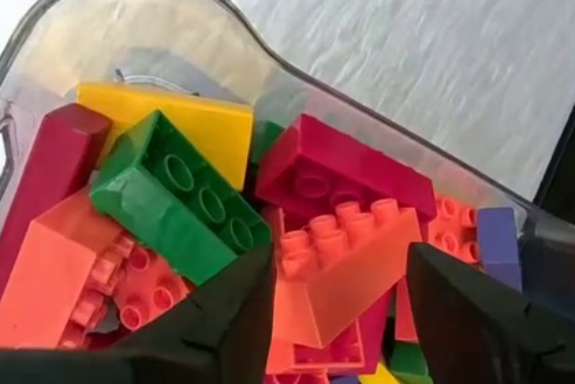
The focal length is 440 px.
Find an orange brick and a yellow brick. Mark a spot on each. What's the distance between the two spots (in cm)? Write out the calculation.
Orange brick: pixel (342, 263), depth ≈ 13.4 cm
Yellow brick: pixel (215, 120), depth ≈ 15.7 cm
Difference across the image ≈ 6.3 cm
Depth difference = 15.7 - 13.4 = 2.3 cm
Total distance = √(difference across the image² + depth difference²) = √(6.3² + 2.3²) = 6.7 cm
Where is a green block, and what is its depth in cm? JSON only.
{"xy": [160, 189], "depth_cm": 12.5}
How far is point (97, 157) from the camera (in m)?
0.15
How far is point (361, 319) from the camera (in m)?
0.18
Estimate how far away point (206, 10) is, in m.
0.20
